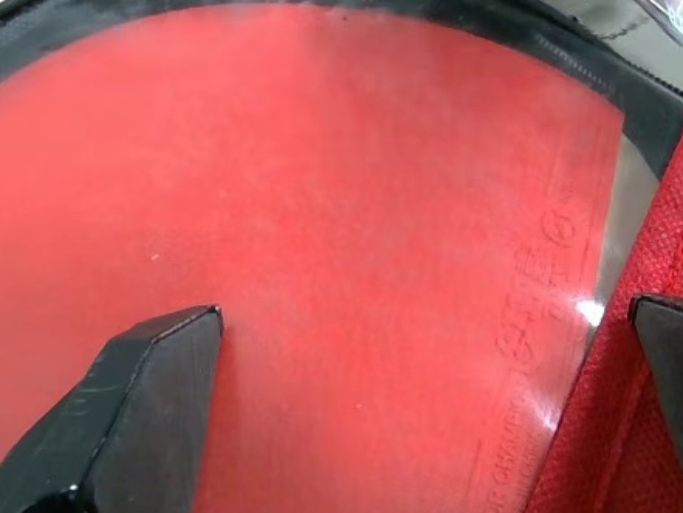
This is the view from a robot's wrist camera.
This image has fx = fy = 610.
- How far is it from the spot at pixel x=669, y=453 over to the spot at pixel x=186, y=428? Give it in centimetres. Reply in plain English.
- Straight line: 7.4 cm.
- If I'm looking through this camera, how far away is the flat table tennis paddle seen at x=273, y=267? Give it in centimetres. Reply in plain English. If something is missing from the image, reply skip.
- Roughly 11.2 cm.
